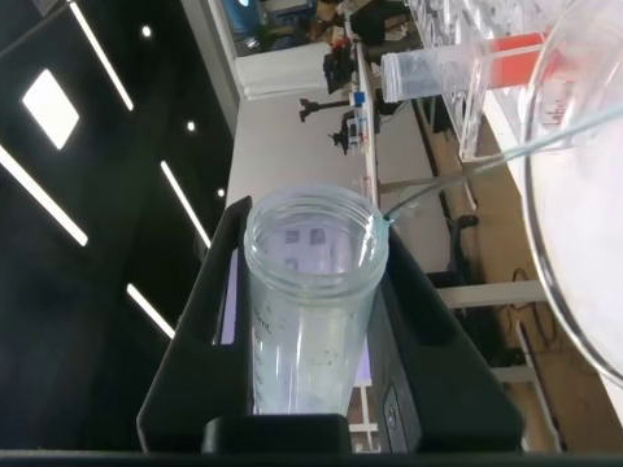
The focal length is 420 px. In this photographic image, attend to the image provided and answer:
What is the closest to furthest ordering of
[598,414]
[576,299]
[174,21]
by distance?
1. [576,299]
2. [598,414]
3. [174,21]

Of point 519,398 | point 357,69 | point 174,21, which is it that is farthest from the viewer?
point 174,21

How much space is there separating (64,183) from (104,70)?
1364mm

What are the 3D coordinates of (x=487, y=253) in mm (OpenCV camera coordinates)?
(1194, 137, 3003)

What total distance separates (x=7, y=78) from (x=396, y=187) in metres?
3.266

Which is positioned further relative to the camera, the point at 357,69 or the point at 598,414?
the point at 357,69

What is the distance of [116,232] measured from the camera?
4199 millimetres

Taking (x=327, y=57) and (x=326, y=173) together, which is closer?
(x=327, y=57)

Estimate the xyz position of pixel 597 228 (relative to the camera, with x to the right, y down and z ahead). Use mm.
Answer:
(187, -3, 294)

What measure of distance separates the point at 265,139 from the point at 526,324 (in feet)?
10.391

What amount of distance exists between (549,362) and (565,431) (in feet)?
1.020

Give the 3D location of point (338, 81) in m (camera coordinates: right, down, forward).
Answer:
(0.199, -1.188, 3.290)

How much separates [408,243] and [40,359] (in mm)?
3291

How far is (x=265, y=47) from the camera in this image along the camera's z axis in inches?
198.99

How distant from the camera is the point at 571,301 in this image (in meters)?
0.338

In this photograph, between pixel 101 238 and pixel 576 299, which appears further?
pixel 101 238

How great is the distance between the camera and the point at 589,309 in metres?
0.314

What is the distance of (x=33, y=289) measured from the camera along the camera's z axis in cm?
327.2

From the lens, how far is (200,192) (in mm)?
5623

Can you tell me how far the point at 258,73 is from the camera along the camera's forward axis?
16.158 ft

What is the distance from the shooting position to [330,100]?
4681 millimetres

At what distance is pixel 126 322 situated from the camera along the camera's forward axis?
420.8 centimetres

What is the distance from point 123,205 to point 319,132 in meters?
2.250
